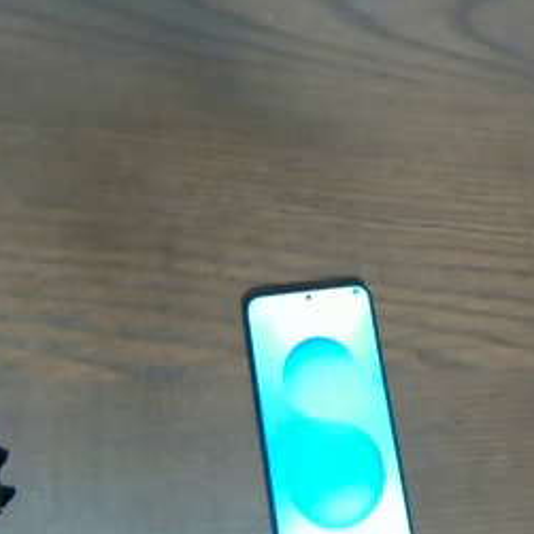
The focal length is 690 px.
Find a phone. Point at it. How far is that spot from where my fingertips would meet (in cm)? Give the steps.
Where the fingertips would meet: pixel (318, 483), depth: about 9.5 cm
Phone: pixel (322, 394), depth: about 38.0 cm
Ahead = object depth - fingertip depth = 38.0 - 9.5 = 28.5 cm
Right of the fingertips: about -0.1 cm
Down from the fingertips: about 5.2 cm
Straight-line distance = sqrt(ahead^2 + right^2 + down^2) = sqrt(28.5^2 + (-0.1)^2 + 5.2^2) = 29.0 cm
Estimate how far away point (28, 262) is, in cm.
36.4
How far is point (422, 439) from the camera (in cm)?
39.8
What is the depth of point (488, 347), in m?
0.425
